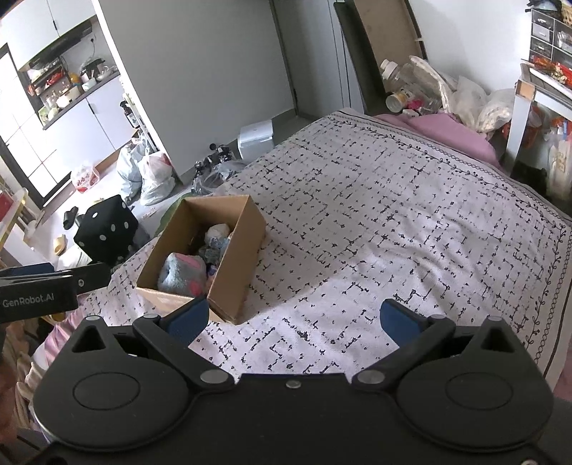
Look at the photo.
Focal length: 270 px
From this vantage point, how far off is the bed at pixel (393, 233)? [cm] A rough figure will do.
44 cm
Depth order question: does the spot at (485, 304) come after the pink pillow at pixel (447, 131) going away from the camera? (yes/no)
no
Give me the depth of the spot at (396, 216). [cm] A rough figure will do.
46 cm
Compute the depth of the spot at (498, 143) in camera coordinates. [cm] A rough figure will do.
58 cm
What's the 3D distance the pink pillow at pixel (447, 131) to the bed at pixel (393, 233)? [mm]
387 mm
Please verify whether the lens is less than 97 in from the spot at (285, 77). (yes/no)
yes
